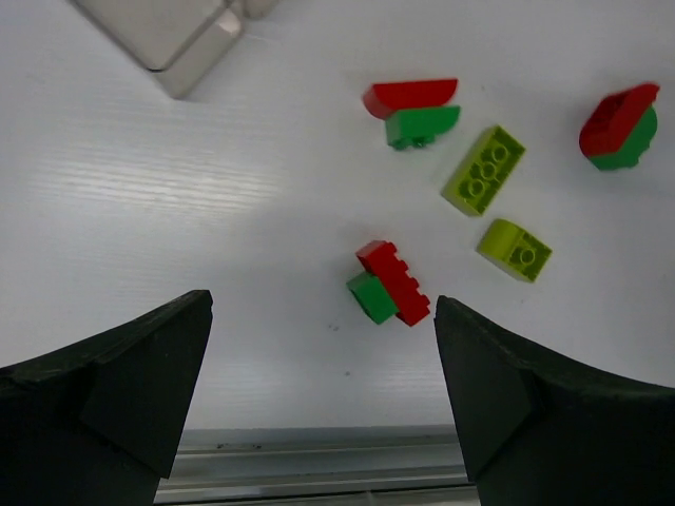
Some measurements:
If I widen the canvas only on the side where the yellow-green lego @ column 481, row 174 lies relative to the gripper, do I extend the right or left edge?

right

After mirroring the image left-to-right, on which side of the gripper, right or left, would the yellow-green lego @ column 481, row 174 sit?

left

